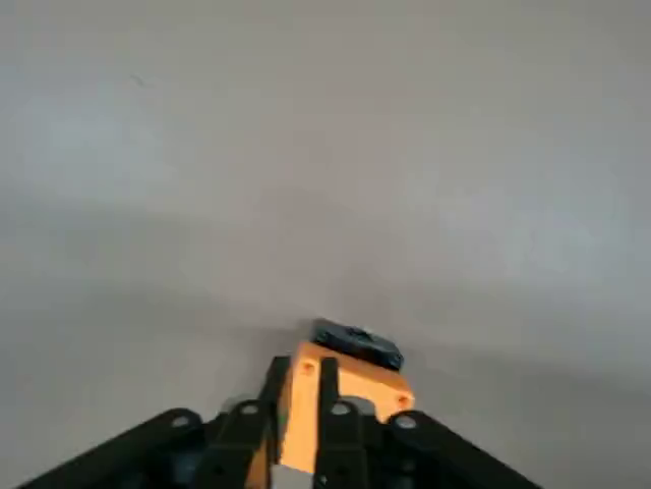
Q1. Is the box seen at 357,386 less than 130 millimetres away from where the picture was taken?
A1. No.

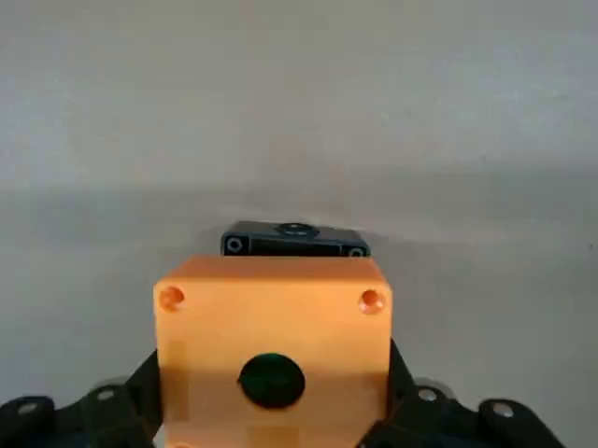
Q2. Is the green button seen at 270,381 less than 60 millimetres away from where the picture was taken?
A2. No.

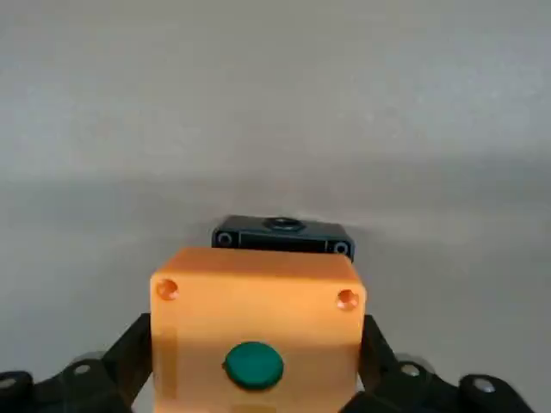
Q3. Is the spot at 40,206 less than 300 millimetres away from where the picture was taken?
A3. Yes.

